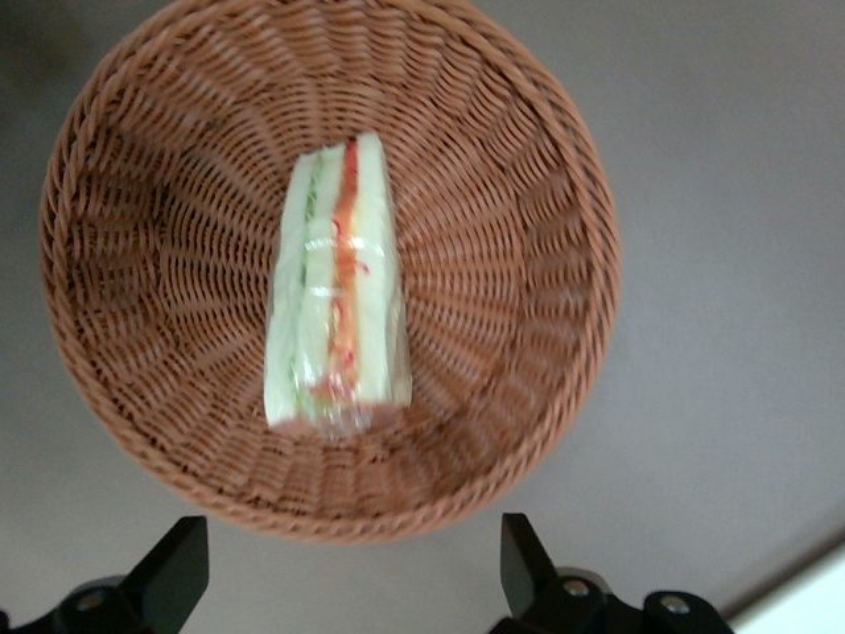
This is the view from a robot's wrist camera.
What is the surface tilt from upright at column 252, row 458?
32 deg
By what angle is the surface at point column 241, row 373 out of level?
5 deg
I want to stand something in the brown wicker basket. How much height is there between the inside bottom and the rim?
4.4cm
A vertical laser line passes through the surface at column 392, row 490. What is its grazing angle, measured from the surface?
33 deg
